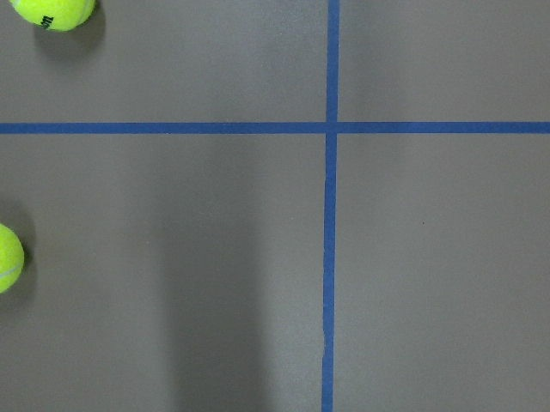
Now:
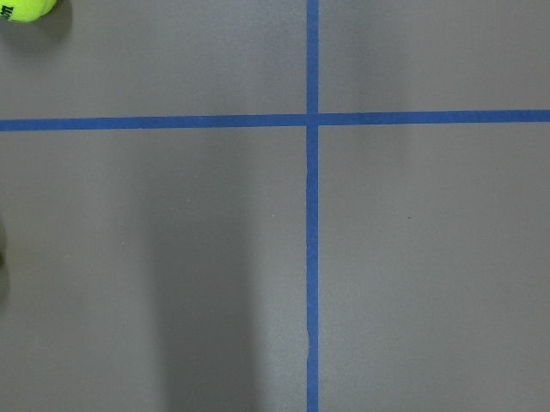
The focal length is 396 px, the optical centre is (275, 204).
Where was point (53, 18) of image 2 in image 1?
[87, 28]
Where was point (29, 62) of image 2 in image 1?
[63, 69]
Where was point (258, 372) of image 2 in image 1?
[274, 369]
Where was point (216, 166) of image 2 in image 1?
[239, 171]
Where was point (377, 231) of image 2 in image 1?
[392, 235]
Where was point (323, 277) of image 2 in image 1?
[339, 279]
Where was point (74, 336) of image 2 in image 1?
[97, 331]
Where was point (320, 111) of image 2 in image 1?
[338, 119]
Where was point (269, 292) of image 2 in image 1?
[287, 292]
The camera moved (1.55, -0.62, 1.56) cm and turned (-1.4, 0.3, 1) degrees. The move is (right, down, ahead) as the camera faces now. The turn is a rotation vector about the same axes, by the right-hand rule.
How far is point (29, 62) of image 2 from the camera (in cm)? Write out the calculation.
In image 1: (63, 69)
Lens distortion: small
Without the rotation = (63, 69) rotated by (1.4, -0.3, -1) degrees = (56, 62)
Shift in x = 56 - 29 = 27 px
Pixels from centre = 56 - 275 = -219 px
Depth = (focal length * move right - pixels from centre * move ahead) / shift = (396 * 1.55 - (-219) * 1.56) / 27 = (613.8 - (-341.64)) / 27 = 955.44 / 27 = 35.4 cm
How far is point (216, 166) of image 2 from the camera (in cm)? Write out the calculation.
In image 1: (239, 171)
Lens distortion: small
Without the rotation = (239, 171) rotated by (1.4, -0.3, -1) degrees = (236, 162)
Shift in x = 236 - 216 = 20 px
Pixels from centre = 236 - 275 = -39 px
Depth = (focal length * move right - pixels from centre * move ahead) / shift = (396 * 1.55 - (-39) * 1.56) / 20 = (613.8 - (-60.84)) / 20 = 674.64 / 20 = 33.7 cm
